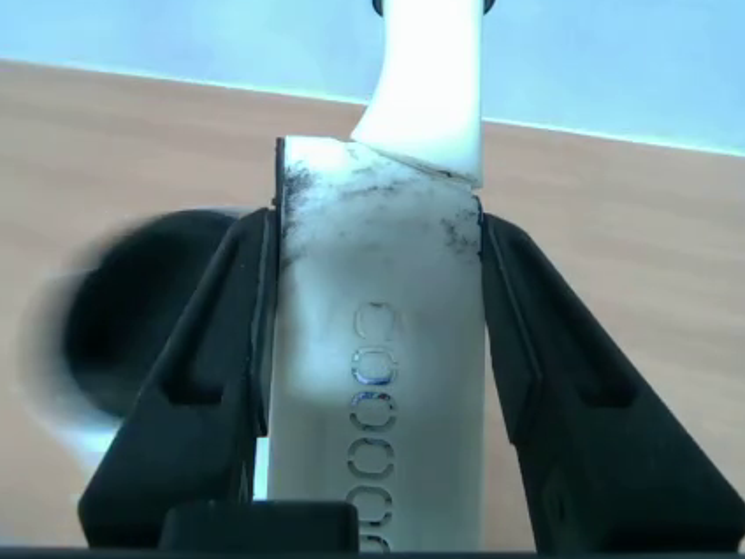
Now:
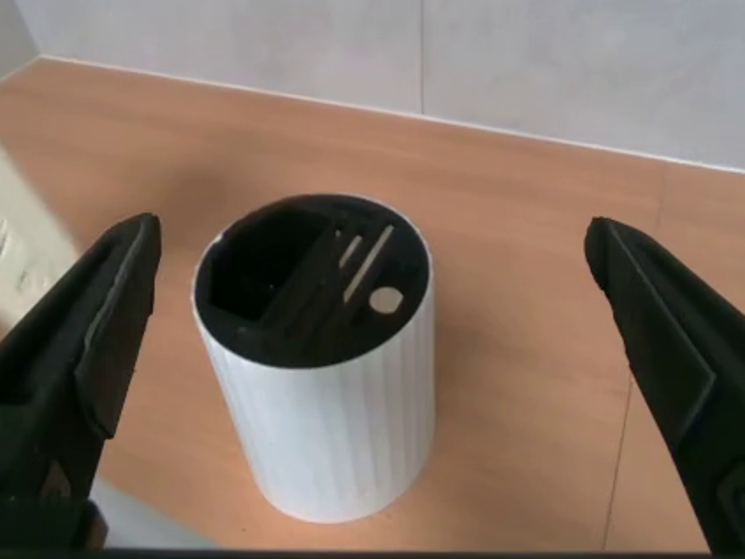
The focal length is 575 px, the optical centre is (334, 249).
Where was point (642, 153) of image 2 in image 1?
[567, 131]
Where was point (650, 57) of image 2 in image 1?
[570, 29]
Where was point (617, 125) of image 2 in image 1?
[541, 102]
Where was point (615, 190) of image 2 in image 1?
[541, 172]
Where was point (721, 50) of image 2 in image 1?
[640, 20]
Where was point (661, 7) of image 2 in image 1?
out of view
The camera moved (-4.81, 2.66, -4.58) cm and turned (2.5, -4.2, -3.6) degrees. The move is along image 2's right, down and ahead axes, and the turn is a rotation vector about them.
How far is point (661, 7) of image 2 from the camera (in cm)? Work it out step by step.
Match in image 1: out of view, so can't triangulate
Depth by eye: about 58.8 cm
